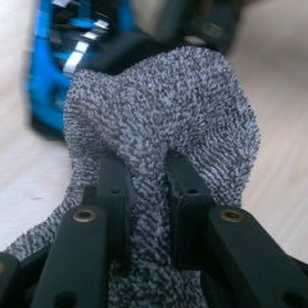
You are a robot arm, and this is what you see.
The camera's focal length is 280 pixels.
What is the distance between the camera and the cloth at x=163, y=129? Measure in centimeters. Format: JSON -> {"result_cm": 9.2}
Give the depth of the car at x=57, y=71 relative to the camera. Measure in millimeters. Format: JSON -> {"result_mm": 154}
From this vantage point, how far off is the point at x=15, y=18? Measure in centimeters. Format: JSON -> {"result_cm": 18.8}
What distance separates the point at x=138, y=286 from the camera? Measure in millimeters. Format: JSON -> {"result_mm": 76}
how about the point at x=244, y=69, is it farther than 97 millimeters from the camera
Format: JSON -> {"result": true}
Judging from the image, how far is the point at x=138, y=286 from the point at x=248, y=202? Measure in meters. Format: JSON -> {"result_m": 0.121}
